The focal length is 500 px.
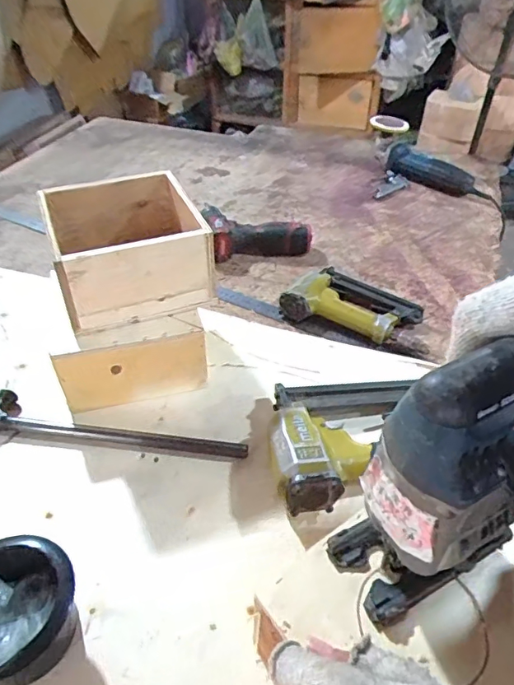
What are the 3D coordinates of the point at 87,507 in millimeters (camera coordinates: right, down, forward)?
(-168, 164, 496)

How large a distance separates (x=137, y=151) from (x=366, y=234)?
24.92 inches

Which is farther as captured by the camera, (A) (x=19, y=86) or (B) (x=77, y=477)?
(A) (x=19, y=86)

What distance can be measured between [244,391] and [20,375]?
282 millimetres

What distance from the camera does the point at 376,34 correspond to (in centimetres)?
225.1

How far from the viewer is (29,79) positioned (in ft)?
6.907

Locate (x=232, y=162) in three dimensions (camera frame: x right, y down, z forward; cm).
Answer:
(-5.7, -42.4, 117.9)

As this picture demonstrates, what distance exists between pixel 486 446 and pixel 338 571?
0.171m

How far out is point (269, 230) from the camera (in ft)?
2.858

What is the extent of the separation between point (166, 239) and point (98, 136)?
37.15 inches

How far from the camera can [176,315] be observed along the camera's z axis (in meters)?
0.576

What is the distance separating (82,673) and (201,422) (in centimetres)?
25.9

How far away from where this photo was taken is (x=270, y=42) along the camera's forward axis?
2.520 meters

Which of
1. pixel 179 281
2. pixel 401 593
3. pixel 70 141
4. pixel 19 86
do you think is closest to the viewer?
pixel 401 593

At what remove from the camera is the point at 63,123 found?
6.703ft

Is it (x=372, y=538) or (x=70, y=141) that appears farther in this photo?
(x=70, y=141)

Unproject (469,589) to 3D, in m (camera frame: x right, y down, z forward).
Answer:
(0.151, 0.176, 0.356)

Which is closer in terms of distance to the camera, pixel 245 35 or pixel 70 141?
pixel 70 141

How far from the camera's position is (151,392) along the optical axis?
1.952 ft

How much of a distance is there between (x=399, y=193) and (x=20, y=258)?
2.506 ft

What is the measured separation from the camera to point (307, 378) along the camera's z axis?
639 millimetres

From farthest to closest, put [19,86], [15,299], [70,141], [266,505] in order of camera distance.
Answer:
[19,86], [70,141], [15,299], [266,505]

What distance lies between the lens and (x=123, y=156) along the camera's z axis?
1.194m
